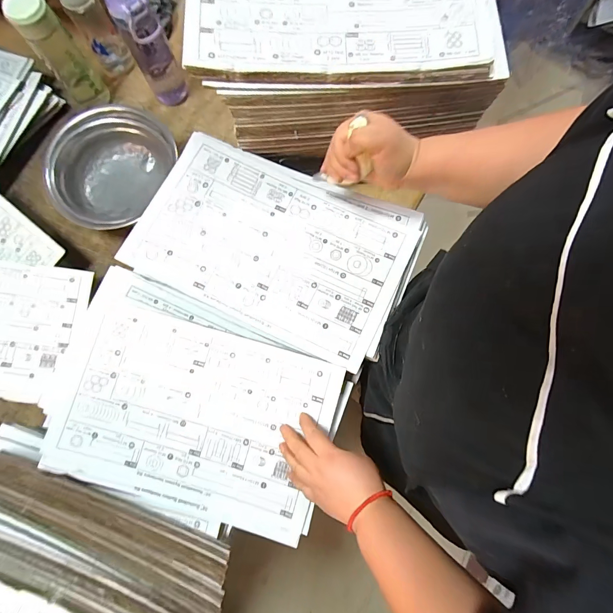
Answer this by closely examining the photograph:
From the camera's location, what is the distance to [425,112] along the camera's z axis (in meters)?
0.521

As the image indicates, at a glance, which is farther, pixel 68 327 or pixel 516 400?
pixel 68 327

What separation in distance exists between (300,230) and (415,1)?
335 millimetres

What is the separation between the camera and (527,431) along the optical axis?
17.6 cm

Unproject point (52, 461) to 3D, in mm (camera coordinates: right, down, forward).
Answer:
(-372, 229, 507)

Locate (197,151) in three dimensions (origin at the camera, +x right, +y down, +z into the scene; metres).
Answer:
(-0.174, -0.248, 0.559)

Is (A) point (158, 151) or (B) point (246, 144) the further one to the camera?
(A) point (158, 151)

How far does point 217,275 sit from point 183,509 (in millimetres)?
352

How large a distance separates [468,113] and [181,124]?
596 mm

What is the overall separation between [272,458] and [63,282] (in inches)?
19.32

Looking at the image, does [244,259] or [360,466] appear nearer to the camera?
[360,466]

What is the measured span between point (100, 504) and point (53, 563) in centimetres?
12.6

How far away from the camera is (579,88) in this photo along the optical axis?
1.604 meters

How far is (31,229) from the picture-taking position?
64.8 centimetres

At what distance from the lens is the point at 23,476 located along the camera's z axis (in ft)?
1.609

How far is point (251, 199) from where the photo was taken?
547 millimetres

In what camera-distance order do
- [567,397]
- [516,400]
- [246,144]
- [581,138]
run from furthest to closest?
[246,144], [581,138], [516,400], [567,397]

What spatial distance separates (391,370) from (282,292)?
0.642 ft

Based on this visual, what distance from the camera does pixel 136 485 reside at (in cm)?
49.9

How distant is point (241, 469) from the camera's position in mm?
490

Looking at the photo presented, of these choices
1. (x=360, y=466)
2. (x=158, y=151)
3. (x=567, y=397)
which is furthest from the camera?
(x=158, y=151)

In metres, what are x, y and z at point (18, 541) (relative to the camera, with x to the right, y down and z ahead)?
(-0.313, 0.257, 0.376)

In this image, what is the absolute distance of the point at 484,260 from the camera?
9.38 inches
